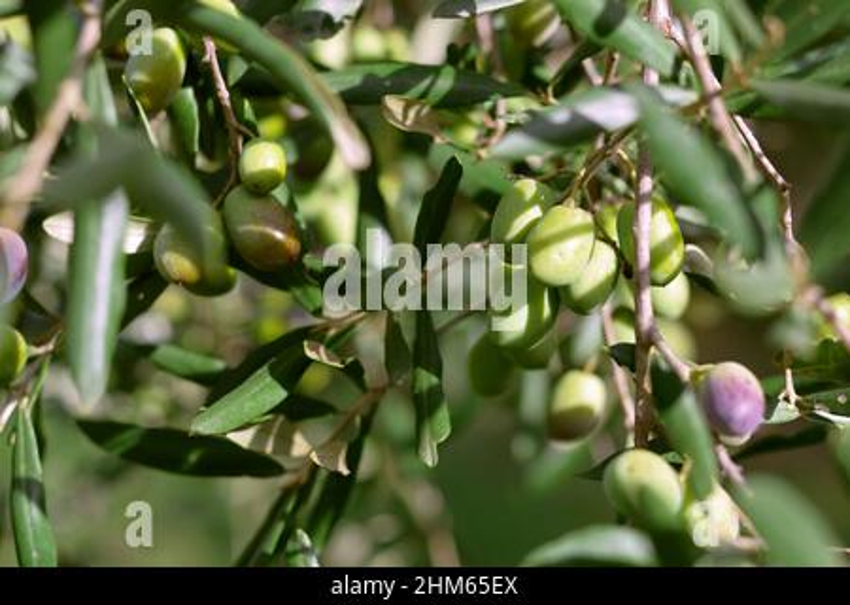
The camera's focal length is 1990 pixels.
Input: Hey, how wide's the narrow green leaf at (97, 265)? (Unit: inches) Answer in a sentence.
Output: My estimate is 0.5 inches.
Input: Hey, how wide's the purple olive at (733, 399)? (Unit: inches) Answer in a sentence.
Output: My estimate is 0.7 inches.
Input: Hey, how wide's the thin twig at (229, 116)? (Unit: inches) Answer in a sentence.
Output: My estimate is 0.1 inches.
Input: Hey, how wide's the ripening olive at (658, 241)? (Unit: inches) Answer in a sentence.
Output: My estimate is 0.6 inches.
Input: Let me check the distance from the narrow green leaf at (97, 265) to the purple olive at (733, 399). (Unit: inches) Tell me briefly.
Output: Approximately 5.8 inches.
